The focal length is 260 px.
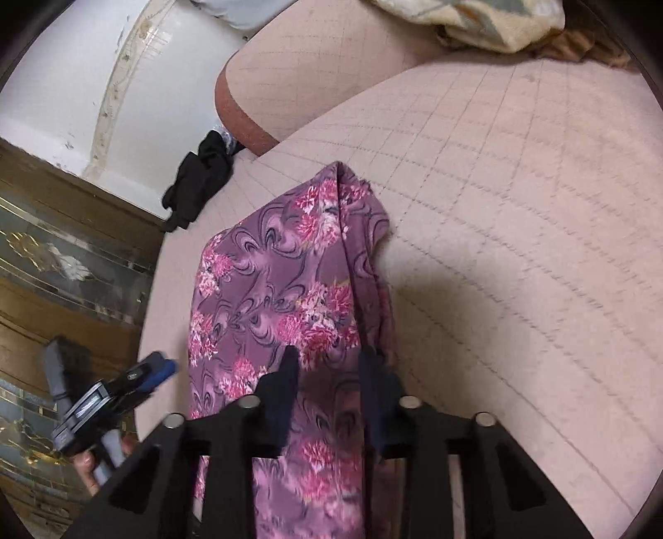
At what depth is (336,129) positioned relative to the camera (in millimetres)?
315

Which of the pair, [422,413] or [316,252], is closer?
[422,413]

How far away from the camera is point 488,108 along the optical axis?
15.9 cm

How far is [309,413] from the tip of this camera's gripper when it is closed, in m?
0.042

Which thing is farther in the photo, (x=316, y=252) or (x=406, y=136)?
(x=406, y=136)

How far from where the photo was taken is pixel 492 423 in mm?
61

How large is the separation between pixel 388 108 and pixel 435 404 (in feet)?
1.043

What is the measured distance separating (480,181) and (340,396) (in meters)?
0.173

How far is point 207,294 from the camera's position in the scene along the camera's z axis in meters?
0.245

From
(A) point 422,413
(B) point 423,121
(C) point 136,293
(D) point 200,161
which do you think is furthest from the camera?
(C) point 136,293

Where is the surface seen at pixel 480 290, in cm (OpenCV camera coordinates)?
(9.0, 0.3, 13.3)

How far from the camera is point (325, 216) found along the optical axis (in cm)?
17.2

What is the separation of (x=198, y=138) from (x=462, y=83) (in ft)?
2.938

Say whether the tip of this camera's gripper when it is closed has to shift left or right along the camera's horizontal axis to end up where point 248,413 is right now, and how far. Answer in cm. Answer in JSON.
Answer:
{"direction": "left", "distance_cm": 2.7}

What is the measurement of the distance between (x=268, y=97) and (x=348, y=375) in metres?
0.478

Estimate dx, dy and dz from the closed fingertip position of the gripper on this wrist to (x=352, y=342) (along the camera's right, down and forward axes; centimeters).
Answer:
(1.2, -0.4, 0.9)

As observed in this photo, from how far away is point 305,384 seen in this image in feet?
0.472

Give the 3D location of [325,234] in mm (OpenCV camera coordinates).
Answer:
(-3, -34, 170)

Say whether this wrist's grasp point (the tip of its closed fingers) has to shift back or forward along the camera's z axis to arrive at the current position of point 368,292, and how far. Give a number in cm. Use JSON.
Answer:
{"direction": "forward", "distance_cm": 2.4}

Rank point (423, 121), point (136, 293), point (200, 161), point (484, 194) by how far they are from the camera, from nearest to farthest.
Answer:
1. point (484, 194)
2. point (423, 121)
3. point (200, 161)
4. point (136, 293)

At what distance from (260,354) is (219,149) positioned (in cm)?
51.6

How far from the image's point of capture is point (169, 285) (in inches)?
21.74

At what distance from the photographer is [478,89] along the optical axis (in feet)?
0.562

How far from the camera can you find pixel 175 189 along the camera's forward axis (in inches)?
21.49

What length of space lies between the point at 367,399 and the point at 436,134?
0.226m

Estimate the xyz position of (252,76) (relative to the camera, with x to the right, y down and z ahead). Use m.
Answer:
(-0.143, -0.388, 0.343)
